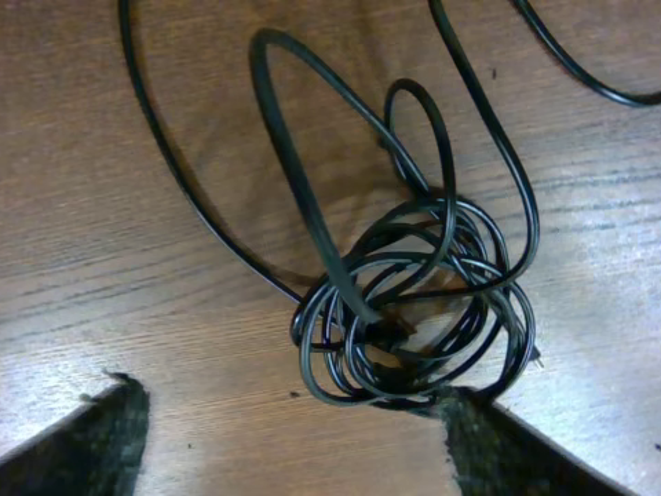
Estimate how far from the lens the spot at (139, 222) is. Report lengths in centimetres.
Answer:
About 18.4 cm.
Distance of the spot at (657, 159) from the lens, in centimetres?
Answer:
It's 19.8 cm away.
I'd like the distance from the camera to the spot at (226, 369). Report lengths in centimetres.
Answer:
Depth: 22.0 cm.
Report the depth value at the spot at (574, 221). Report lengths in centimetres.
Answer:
It's 20.6 cm away.
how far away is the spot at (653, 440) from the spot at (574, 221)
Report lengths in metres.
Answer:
I'd say 0.166 m.
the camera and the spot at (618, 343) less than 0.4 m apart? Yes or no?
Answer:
yes
